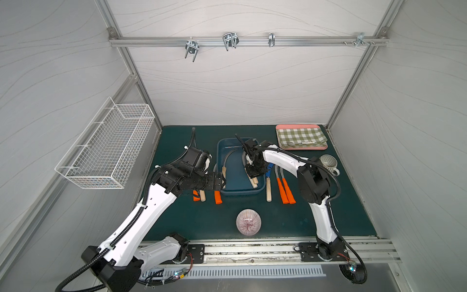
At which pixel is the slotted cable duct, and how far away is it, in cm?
(169, 273), 70.9 cm
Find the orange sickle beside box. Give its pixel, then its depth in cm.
(218, 198), 89.5 cm
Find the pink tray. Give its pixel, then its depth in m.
(278, 126), 1.215 m
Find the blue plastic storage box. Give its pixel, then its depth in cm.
(230, 156), 107.9 cm
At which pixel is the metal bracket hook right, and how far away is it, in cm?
(360, 39), 77.9 cm
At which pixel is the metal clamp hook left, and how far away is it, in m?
(191, 46), 0.813 m
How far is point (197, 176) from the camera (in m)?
0.570
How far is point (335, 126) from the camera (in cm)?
122.4
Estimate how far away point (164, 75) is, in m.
0.979
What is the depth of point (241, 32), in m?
0.809
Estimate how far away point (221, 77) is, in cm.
98.4
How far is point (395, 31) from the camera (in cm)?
76.7
